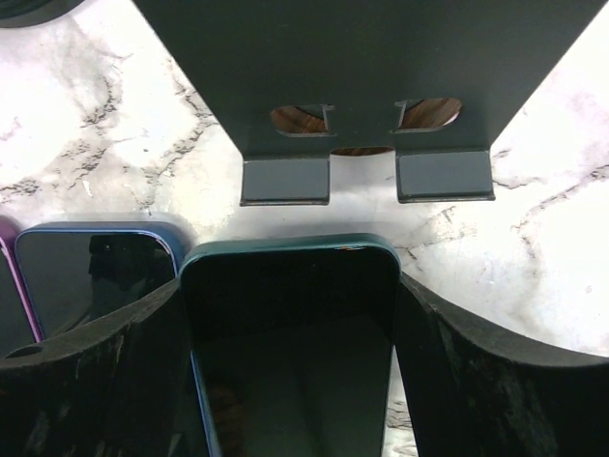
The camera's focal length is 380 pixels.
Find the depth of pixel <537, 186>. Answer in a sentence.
I'd estimate 5.3 inches.
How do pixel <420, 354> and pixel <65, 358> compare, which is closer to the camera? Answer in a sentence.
Pixel <65, 358> is in front.
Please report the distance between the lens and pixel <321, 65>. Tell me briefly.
Looks like 2.7 inches.
